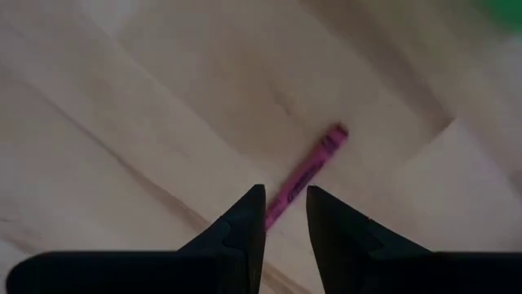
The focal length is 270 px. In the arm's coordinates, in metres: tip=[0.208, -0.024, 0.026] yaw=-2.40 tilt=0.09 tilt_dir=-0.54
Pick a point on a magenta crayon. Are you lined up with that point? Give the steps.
Magenta crayon: pixel (336, 137)
Where the gripper would land: (283, 163)
Offset right in the image ≈ 0.028 m
Offset up in the image ≈ 0.015 m
Image right, in the arm's axes = (cos(yaw), sin(yaw)) = (cos(-2.40), sin(-2.40)) = (-0.737, -0.675)
Image up, in the arm's axes = (-sin(yaw), cos(yaw)) = (0.675, -0.737)
Move = offset right * image right + offset up * image up = 0.028 * (-0.737, -0.675) + 0.015 * (0.675, -0.737) = (-0.011, -0.030) m
Target = tip + move = (0.208, -0.024) + (-0.011, -0.030) = (0.197, -0.054) m
Length of the move = sqrt((-0.011)^2 + (-0.030)^2) = 0.032 m
Lined up (within 0.02 m)? 0.032 >= 0.02, so no
